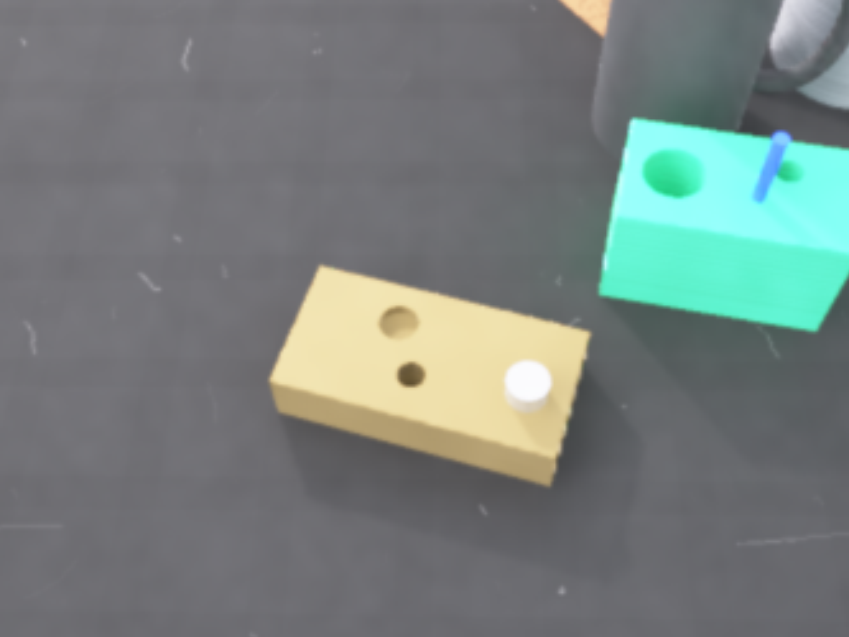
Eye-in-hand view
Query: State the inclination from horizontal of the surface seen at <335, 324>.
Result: 0 deg.
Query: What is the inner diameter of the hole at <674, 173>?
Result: 1 in.
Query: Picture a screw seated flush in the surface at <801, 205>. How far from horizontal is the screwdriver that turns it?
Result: 90 deg.
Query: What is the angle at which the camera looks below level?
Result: 57 deg.
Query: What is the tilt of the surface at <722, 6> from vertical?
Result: 0 deg.
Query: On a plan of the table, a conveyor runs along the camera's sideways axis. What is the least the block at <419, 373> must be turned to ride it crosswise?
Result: 71 deg.
